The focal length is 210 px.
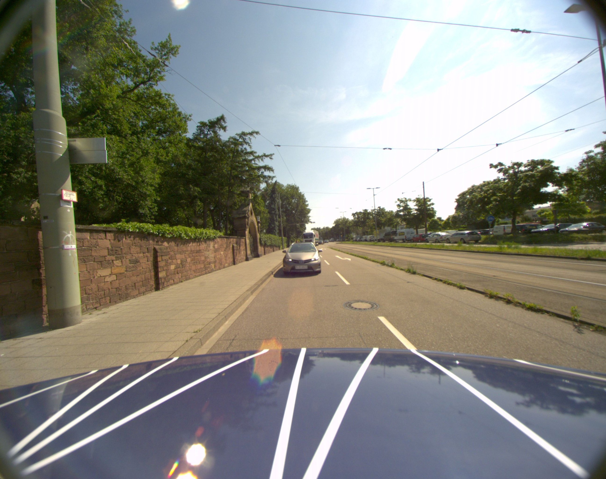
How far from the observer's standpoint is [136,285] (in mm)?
6123

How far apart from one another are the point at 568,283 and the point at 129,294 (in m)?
12.4

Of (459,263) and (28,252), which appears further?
(459,263)

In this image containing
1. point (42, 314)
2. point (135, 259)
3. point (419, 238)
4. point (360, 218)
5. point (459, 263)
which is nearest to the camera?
point (42, 314)

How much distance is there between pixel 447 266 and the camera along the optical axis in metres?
10.3

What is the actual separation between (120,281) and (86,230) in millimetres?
1461

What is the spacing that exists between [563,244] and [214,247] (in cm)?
2676

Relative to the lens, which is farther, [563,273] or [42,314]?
[563,273]

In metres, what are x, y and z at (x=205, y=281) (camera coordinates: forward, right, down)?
(9.25, -4.30, 1.69)

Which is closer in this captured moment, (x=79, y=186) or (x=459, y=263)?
(x=79, y=186)

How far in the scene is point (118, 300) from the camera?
554 cm

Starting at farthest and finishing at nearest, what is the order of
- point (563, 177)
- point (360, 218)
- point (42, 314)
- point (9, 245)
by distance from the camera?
1. point (360, 218)
2. point (563, 177)
3. point (42, 314)
4. point (9, 245)

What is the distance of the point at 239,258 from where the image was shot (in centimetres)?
1527

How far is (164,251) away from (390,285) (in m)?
7.97

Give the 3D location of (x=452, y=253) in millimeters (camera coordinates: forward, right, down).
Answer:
(15684, 10912, 844)

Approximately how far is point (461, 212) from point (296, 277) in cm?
6243

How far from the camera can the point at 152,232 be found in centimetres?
696

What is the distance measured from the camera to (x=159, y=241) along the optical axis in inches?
281

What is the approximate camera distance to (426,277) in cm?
822

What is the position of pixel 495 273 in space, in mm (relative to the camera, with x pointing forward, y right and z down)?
(8061, 7264, 1190)

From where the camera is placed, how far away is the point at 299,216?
5554 centimetres

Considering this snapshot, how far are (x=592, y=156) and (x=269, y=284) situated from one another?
3487 centimetres

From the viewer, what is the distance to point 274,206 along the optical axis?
44.8 meters
